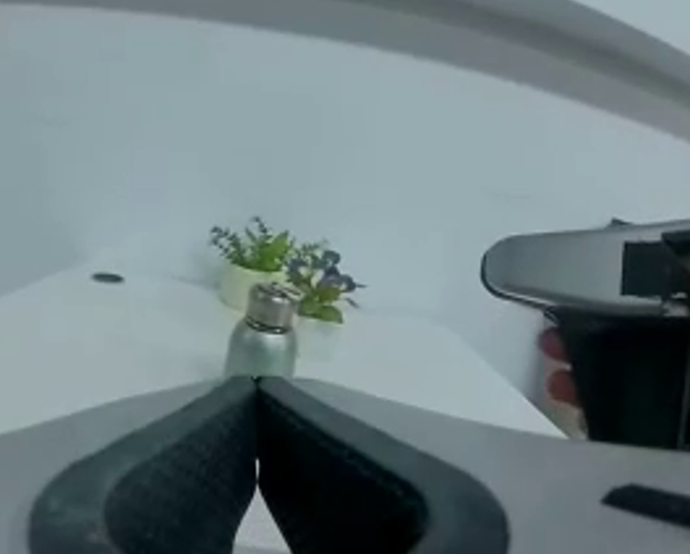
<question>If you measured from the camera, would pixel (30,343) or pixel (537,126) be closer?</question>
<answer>Pixel (30,343)</answer>
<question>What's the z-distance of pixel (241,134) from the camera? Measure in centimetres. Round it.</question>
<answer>74 centimeters</answer>
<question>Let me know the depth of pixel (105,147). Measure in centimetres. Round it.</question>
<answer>69 centimeters</answer>
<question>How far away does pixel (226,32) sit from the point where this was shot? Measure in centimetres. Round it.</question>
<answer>68 centimeters</answer>
